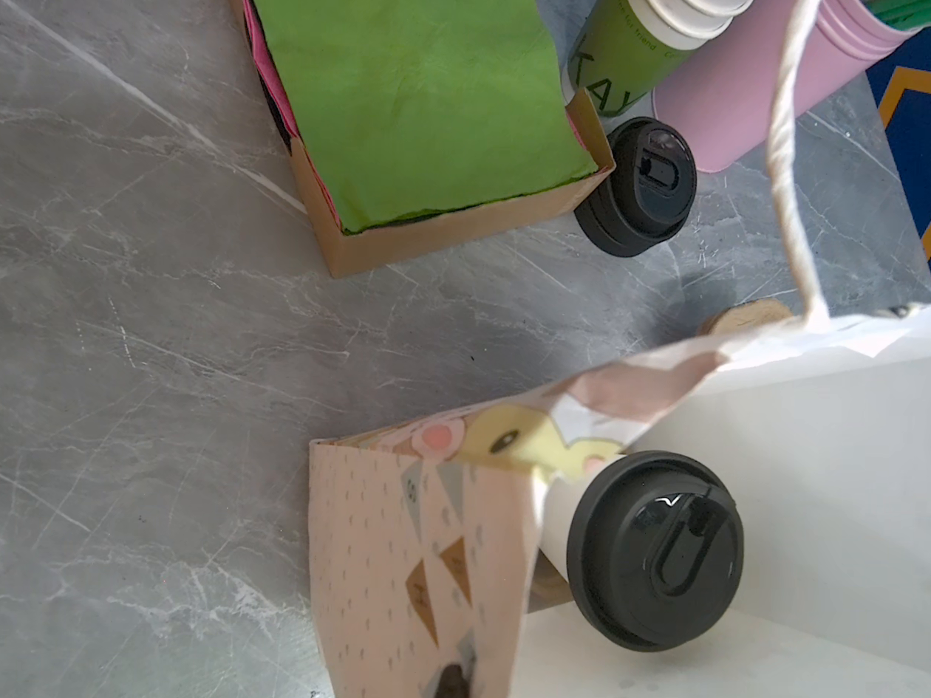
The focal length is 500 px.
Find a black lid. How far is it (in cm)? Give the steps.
Location: (632, 215)
Edge pixels: (609, 176), (689, 212)
Size in the image = sqrt((689 - 609)^2 + (212 - 176)^2) = 88 px
Real size: about 6.7 cm
Distance from the camera = focal length * real size / size in the image = 500 * 6.7 / 88 = 38.1 cm
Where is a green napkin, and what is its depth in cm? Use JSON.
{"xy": [415, 60], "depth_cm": 32.3}
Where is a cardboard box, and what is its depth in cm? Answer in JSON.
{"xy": [380, 245], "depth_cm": 31.1}
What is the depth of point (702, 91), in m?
0.42
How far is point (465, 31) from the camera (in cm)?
33.9
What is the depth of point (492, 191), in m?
0.33
